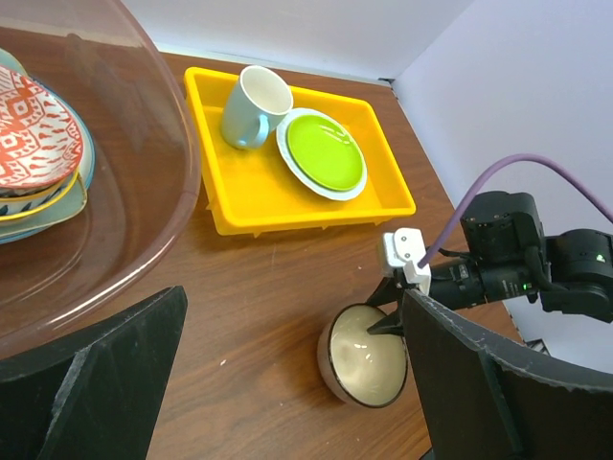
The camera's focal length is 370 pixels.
What width must the gripper clear to close on the white cup near (251, 105)? Round it.
approx. 8 cm
In this image, which is closer: the white cup near (251, 105) or the red-patterned bowl near (29, 129)?
the red-patterned bowl
What depth would a depth sensor at the camera report for the lime-green plate near (326, 151)? Round it.
approx. 64 cm
Length of the white cup near (251, 105) (longest side)? Round it.
approx. 12 cm
If you measured from the camera, would the yellow tray near (287, 206) or the plastic bin near (144, 192) be closer?
the plastic bin
